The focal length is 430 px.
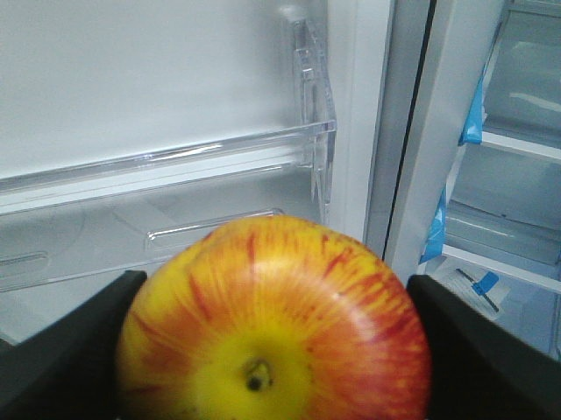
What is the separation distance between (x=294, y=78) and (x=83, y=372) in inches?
8.14

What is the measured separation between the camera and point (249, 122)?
27.5cm

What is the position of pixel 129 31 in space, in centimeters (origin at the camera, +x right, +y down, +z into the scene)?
(-7.5, -8.3, 21.8)

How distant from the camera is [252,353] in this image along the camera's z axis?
0.276 feet

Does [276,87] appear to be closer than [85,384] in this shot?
No

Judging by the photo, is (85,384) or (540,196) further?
(540,196)

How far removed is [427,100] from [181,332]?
0.247m

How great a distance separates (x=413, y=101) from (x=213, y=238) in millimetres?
242

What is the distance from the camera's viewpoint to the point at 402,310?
9.5cm

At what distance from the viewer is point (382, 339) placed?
0.102m

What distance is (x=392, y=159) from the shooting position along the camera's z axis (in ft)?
1.130

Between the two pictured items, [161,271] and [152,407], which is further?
[161,271]

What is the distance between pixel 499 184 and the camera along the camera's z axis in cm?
90.5

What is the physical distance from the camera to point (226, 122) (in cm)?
27.2

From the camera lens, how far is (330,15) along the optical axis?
0.218 meters

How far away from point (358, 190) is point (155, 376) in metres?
0.302

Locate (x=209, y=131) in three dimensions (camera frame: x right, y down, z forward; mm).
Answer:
(-45, -42, 275)
